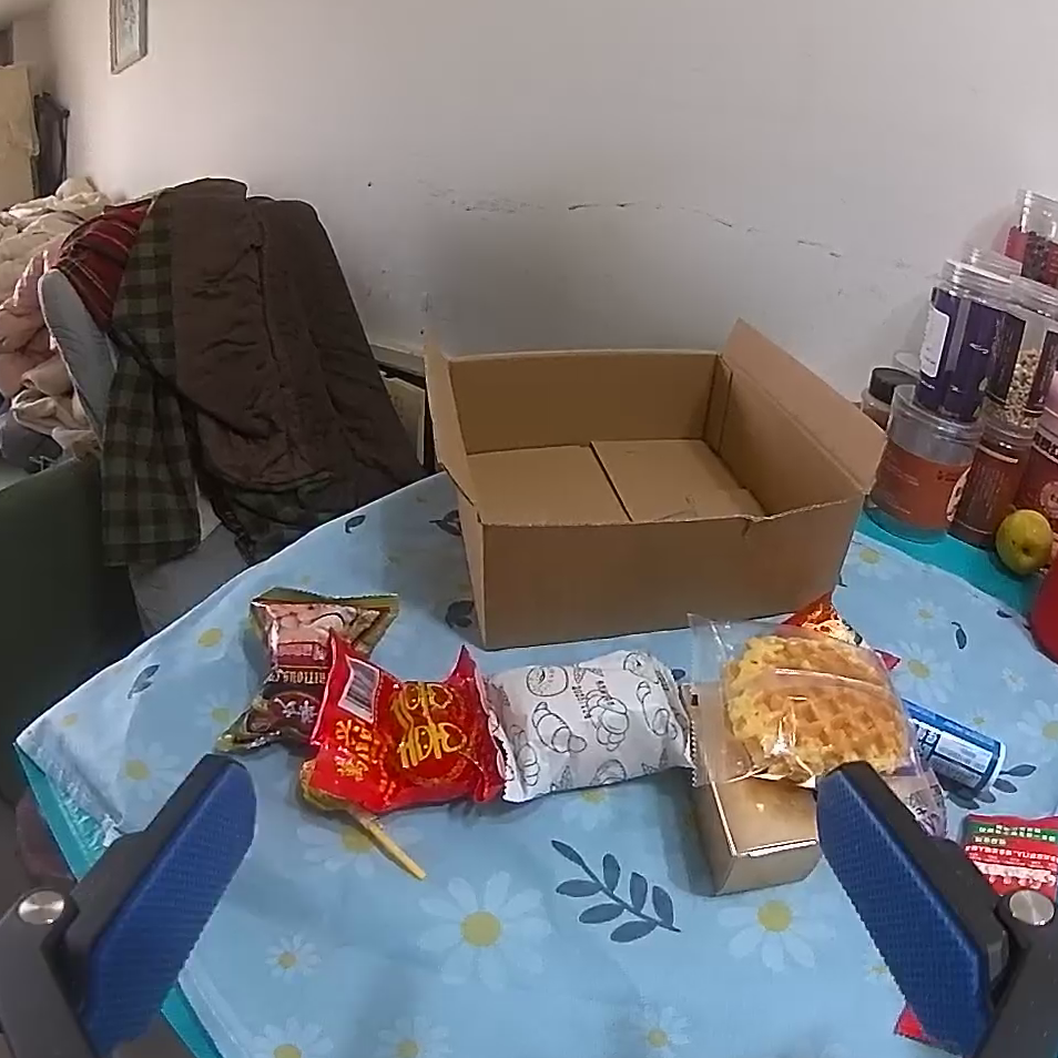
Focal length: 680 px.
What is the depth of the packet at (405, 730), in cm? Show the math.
Physical span ~ 8.0 cm
Edge pixels: (316, 720), (493, 740)
Apparent span = sqrt((493 - 316)**2 + (740 - 720)**2) = 178 px
Depth = focal length * physical span / apparent span = 680 * 8.0 / 178 = 30.6 cm
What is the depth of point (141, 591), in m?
0.787
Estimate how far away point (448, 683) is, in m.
0.338
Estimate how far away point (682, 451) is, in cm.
57.8
